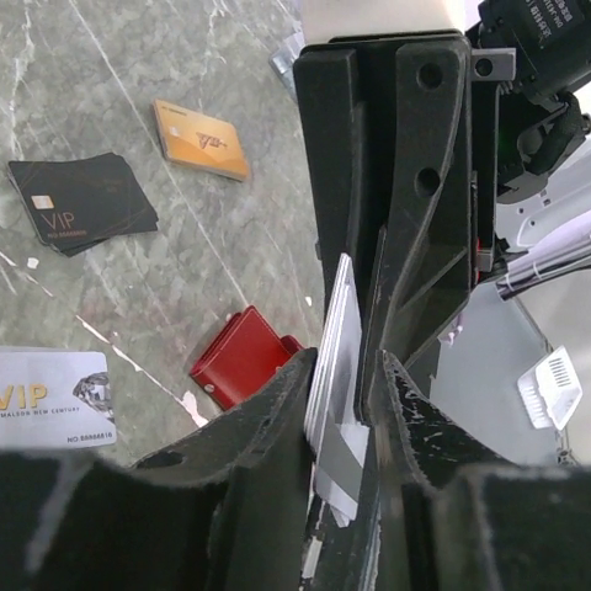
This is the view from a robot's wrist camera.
Would it be wrong to say the gripper is to the left of the black card near column 88, row 206 in the wrist camera image?
Answer:
yes
If one sentence says the black card near column 88, row 206 is not left of centre and another says the black card near column 88, row 206 is not right of centre, which sentence is correct, the first or the second?
Answer:
the second
